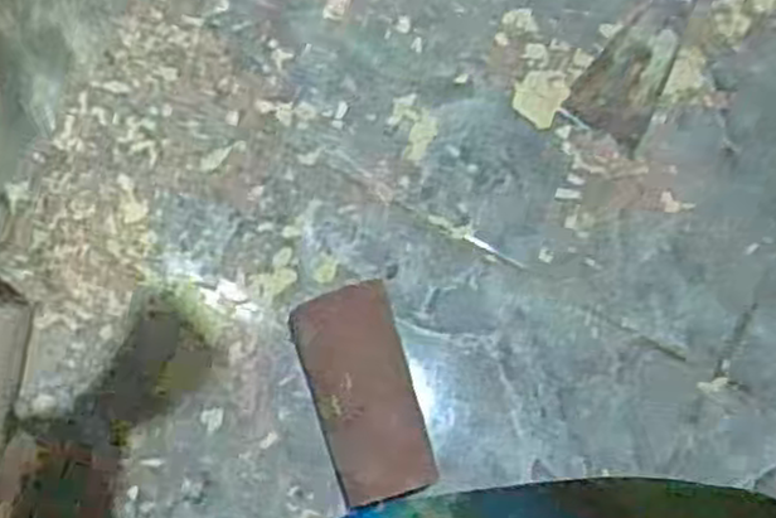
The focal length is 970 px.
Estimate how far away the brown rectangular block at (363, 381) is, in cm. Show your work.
Opposite edges: (331, 290), (394, 498)
Actual size ≈ 10.9 cm
Size in the image = √((394 - 331)² + (498 - 290)²) = 217 px
Depth = focal length × actual size / size in the image = 970 × 10.9 / 217 = 48.7 cm
